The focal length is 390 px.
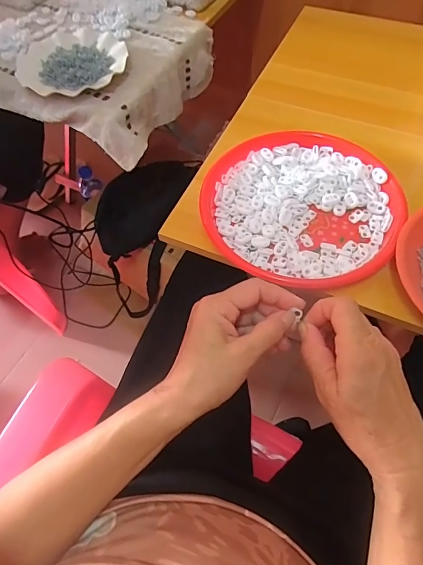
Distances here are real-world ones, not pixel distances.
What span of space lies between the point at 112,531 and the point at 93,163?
101.8 centimetres

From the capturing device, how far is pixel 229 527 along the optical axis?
327 mm

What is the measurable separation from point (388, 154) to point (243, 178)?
254 mm

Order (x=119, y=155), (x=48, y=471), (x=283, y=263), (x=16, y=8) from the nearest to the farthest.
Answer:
(x=48, y=471) < (x=283, y=263) < (x=119, y=155) < (x=16, y=8)

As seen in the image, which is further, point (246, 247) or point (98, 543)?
point (246, 247)

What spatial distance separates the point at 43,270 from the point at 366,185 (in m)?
0.882

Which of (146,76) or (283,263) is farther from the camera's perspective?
(146,76)

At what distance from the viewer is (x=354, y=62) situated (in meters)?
0.641

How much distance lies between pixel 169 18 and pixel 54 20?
0.686ft

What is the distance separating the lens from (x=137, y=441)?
11.58 inches

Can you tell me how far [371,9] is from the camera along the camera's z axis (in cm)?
81.0

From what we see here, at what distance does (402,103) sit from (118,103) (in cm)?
44.3

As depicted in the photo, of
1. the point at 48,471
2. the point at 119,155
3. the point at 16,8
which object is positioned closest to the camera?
the point at 48,471

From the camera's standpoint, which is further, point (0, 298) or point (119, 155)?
point (0, 298)

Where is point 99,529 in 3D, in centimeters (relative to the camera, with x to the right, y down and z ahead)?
(-9.5, 21.0, 33.3)

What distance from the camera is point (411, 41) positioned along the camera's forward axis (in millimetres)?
643

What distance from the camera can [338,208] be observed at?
1.577 ft

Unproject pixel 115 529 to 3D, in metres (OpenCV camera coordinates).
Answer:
(-0.080, 0.207, 0.328)

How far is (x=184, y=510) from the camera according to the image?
13.12 inches

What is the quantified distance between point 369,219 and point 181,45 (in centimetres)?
46.1

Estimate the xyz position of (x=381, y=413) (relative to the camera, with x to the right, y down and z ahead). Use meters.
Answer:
(0.117, 0.090, 0.270)

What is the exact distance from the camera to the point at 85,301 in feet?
3.253

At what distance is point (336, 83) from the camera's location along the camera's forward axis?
0.633 metres
